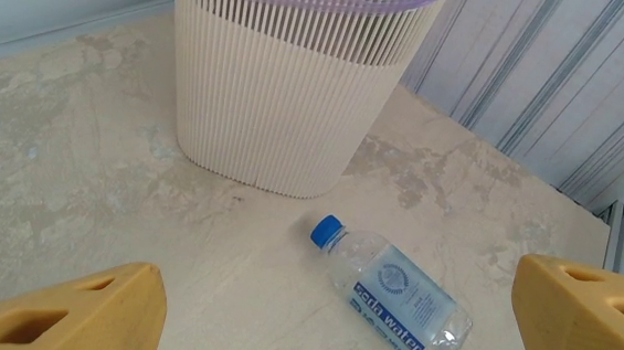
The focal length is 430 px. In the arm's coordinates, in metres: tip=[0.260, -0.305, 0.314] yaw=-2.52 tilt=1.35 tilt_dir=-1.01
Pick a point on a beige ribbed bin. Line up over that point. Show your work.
Beige ribbed bin: pixel (285, 83)
Spot straight below the gripper: below the image
Gap right in the image ≈ -0.006 m
Gap up in the image ≈ 0.249 m
Image right, in the arm's axes = (cos(yaw), sin(yaw)) = (cos(-2.52), sin(-2.52)) = (-0.813, -0.582)
Image up, in the arm's axes = (-sin(yaw), cos(yaw)) = (0.582, -0.813)
Move = gap right × image right + gap up × image up = -0.006 × (-0.813, -0.582) + 0.249 × (0.582, -0.813) = (0.150, -0.199) m
New position = tip + move = (0.260, -0.305) + (0.150, -0.199) = (0.410, -0.504) m
Distance to move = √(0.150² + (-0.199)²) = 0.249 m
Lined up already (within 0.02 m)? 0.249 ≥ 0.02, so no
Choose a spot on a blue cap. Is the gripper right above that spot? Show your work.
Blue cap: pixel (329, 226)
Spot straight below the gripper: below the image
Gap right in the image ≈ 0.069 m
Gap up in the image ≈ 0.206 m
Image right, in the arm's axes = (cos(yaw), sin(yaw)) = (cos(-2.52), sin(-2.52)) = (-0.813, -0.582)
Image up, in the arm's axes = (-sin(yaw), cos(yaw)) = (0.582, -0.813)
Move = gap right × image right + gap up × image up = 0.069 × (-0.813, -0.582) + 0.206 × (0.582, -0.813) = (0.064, -0.208) m
New position = tip + move = (0.260, -0.305) + (0.064, -0.208) = (0.324, -0.513) m
Distance to move = √(0.064² + (-0.208)²) = 0.218 m
Lined up (within 0.02 m)? 0.218 ≥ 0.02, so no
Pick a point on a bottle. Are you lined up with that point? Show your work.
Bottle: pixel (425, 326)
Spot straight below the gripper: below the image
Gap right in the image ≈ 0.152 m
Gap up in the image ≈ 0.118 m
Image right, in the arm's axes = (cos(yaw), sin(yaw)) = (cos(-2.52), sin(-2.52)) = (-0.813, -0.582)
Image up, in the arm's axes = (-sin(yaw), cos(yaw)) = (0.582, -0.813)
Move = gap right × image right + gap up × image up = 0.152 × (-0.813, -0.582) + 0.118 × (0.582, -0.813) = (-0.055, -0.184) m
New position = tip + move = (0.260, -0.305) + (-0.055, -0.184) = (0.205, -0.489) m
Distance to move = √((-0.055)² + (-0.184)²) = 0.192 m
Lined up (within 0.02 m)? 0.192 ≥ 0.02, so no
